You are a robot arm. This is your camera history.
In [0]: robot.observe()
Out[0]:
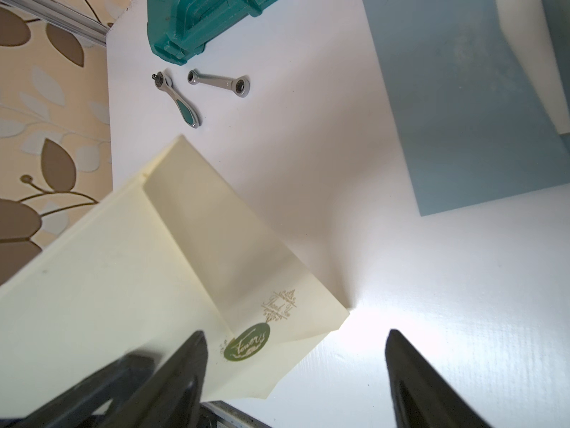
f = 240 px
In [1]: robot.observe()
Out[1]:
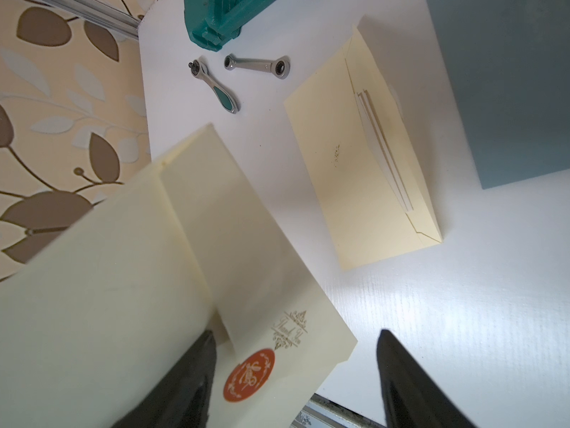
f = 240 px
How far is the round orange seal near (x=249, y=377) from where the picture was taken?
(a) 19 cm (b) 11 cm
b

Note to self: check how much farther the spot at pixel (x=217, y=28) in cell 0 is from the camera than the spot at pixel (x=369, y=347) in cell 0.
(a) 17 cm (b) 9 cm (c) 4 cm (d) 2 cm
b

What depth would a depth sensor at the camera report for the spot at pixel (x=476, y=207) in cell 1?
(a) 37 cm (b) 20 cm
b

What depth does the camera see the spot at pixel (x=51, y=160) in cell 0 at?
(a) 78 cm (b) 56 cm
b

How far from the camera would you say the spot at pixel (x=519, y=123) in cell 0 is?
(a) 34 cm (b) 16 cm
b

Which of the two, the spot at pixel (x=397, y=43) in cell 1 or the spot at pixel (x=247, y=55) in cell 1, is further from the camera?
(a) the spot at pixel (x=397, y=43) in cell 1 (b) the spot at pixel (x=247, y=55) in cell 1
b

